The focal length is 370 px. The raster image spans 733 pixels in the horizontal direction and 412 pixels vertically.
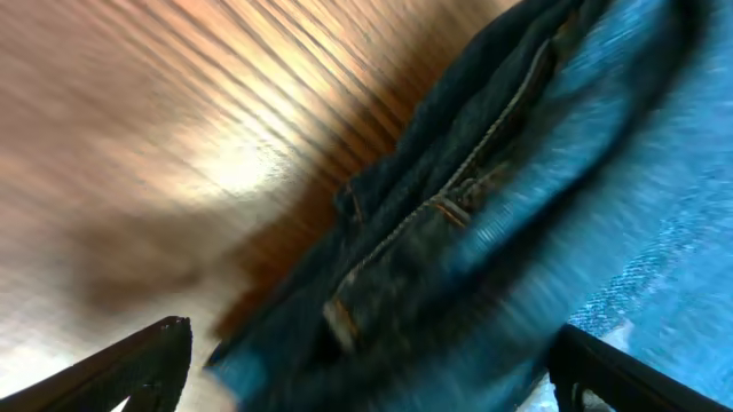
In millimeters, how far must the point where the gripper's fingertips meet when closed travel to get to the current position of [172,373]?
47

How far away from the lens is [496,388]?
3.36 inches

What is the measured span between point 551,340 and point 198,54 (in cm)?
12.1

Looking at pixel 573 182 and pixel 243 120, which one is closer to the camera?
pixel 573 182

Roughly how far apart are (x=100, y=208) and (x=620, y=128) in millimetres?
138

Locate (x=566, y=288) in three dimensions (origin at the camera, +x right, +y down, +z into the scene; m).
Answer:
(0.046, 0.019, 0.086)

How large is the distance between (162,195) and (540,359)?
0.365 ft

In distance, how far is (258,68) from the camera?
0.375 ft

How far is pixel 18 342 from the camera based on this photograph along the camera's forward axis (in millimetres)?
100

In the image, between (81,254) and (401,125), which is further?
(401,125)

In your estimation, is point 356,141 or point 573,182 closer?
point 573,182

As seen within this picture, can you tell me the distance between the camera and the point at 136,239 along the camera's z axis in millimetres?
108

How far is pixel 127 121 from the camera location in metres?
0.102

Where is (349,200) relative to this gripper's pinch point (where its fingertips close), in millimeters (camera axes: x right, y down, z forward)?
(-6, -36, 34)

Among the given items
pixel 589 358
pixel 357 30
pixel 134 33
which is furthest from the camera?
pixel 357 30

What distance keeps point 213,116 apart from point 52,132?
4.0 centimetres

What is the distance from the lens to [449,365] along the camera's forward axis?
85 mm

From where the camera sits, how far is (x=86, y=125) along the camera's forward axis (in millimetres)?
98

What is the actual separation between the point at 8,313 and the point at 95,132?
53 millimetres

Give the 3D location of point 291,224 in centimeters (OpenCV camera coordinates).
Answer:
(-2.7, 0.6, 12.7)

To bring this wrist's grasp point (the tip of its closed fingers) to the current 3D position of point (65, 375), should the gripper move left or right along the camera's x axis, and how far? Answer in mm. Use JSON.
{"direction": "left", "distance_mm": 51}

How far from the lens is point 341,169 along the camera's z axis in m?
0.131

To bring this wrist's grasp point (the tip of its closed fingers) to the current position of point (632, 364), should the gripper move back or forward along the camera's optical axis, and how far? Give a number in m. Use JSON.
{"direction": "back", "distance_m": 0.025}

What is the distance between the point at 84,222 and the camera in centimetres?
10.2

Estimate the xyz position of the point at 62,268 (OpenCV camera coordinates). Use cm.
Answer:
(-8.5, 1.7, 10.1)

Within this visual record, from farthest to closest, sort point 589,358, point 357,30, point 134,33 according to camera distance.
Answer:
point 357,30
point 134,33
point 589,358

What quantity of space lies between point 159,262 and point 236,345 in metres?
0.036
